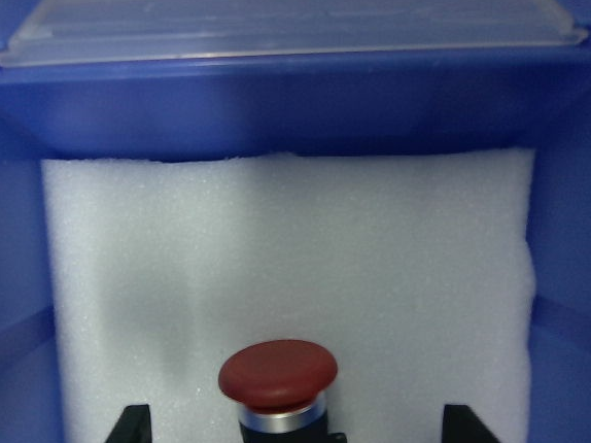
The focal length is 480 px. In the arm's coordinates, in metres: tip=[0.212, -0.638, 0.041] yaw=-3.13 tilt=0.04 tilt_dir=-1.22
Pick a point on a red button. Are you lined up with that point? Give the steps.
Red button: pixel (274, 375)
Going straight down, the gripper lands at: (301, 414)
Gap right in the image: about -0.009 m
Gap up in the image: about 0.018 m
Image right, in the arm's axes = (cos(yaw), sin(yaw)) = (cos(-3.13), sin(-3.13)) = (-1.000, -0.012)
Image up, in the arm's axes = (-sin(yaw), cos(yaw)) = (0.012, -1.000)
Move = gap right * image right + gap up * image up = -0.009 * (-1.000, -0.012) + 0.018 * (0.012, -1.000) = (0.009, -0.018) m
New position = tip + move = (0.212, -0.638) + (0.009, -0.018) = (0.221, -0.656) m
Length of the move = sqrt(0.009^2 + (-0.018)^2) = 0.02012 m
Lined up (within 0.02 m)? 0.02012 >= 0.02, so no
